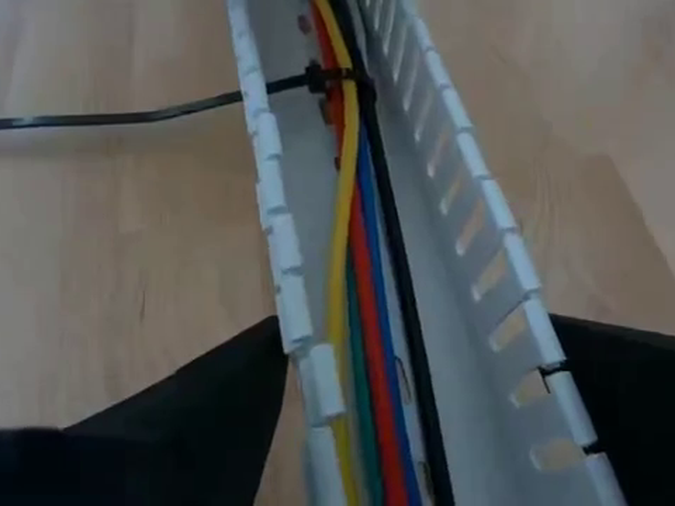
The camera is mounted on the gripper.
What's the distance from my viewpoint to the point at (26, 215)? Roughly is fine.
The distance between the lens and the point at (26, 215) is 15cm.

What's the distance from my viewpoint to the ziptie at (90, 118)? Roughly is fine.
The distance between the lens and the ziptie at (90, 118) is 16cm.

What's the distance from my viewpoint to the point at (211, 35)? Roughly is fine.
The distance between the lens and the point at (211, 35) is 18cm.

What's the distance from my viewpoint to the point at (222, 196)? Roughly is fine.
The distance between the lens and the point at (222, 196) is 15cm.

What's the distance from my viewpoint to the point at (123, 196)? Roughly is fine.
The distance between the lens and the point at (123, 196) is 15cm.

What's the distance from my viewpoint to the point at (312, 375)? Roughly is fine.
The distance between the lens and the point at (312, 375) is 8cm.

